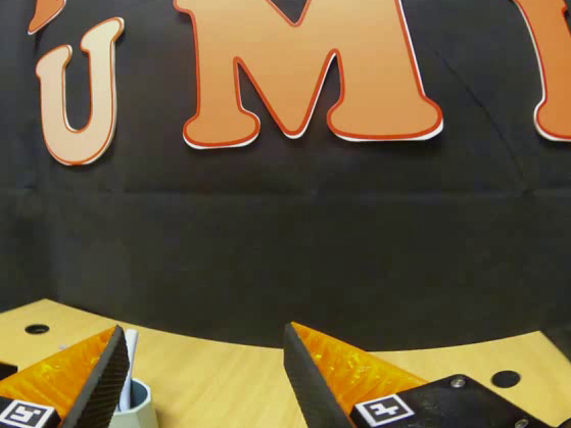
How far does the surface at 190,381 lie from the point of view of this shot, in metres? Round it.
Answer: 0.41 m
Depth of the surface at 308,28 from the viewer, in metres? Round it.
Answer: 0.37 m
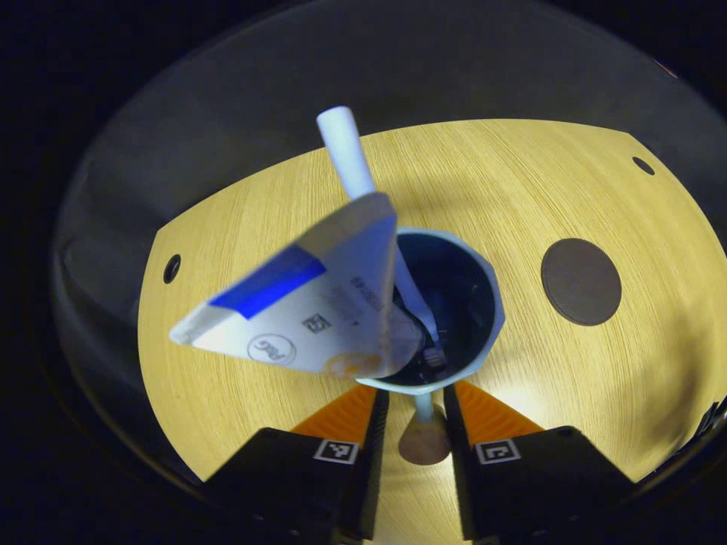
How far does the surface at 535,384 lie from the point of view of this shot, in metres? Round it.
Answer: 0.17 m
Depth of the surface at 566,398 from the viewer, in metres? Round it.
Answer: 0.15 m
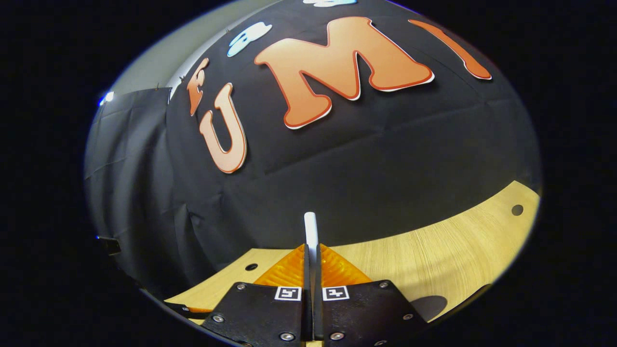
How far does the surface at 407,175 lie from the point of view of this shot, in metres? Round it.
Answer: 0.27 m
Depth of the surface at 281,253 from the viewer, in metres? Round it.
Answer: 0.49 m
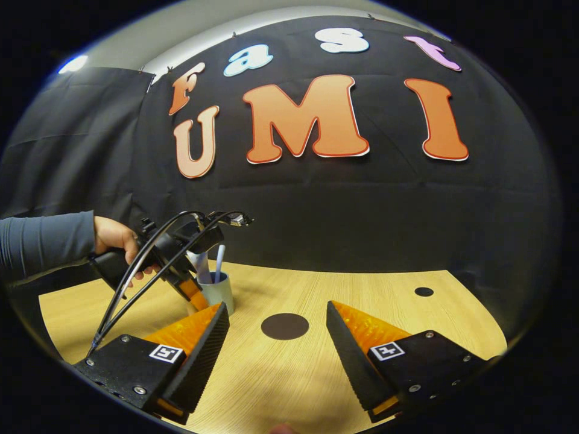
How far does the surface at 284,228 lie from the point of view of this shot, in metres? Round it.
Answer: 0.59 m
Depth of the surface at 356,288 from the viewer, in metres? Round it.
Answer: 0.44 m
